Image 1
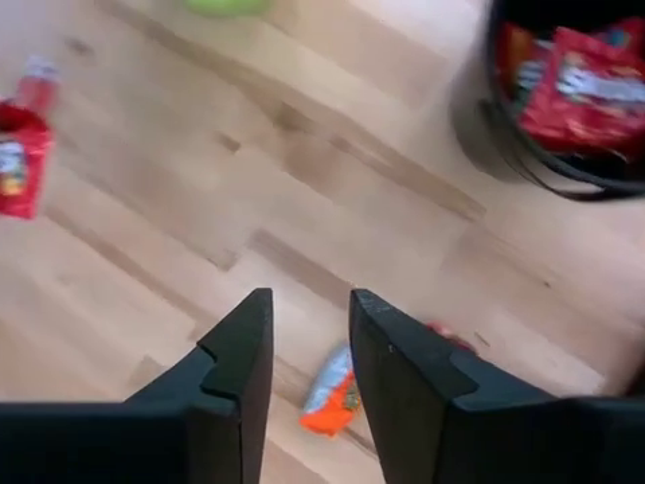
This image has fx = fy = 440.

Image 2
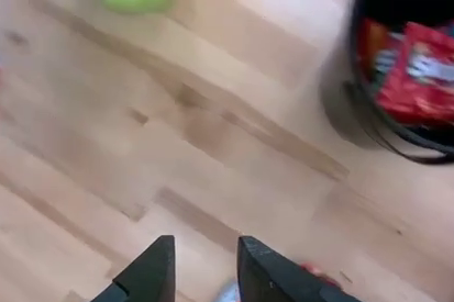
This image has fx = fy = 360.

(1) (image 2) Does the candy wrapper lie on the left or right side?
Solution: right
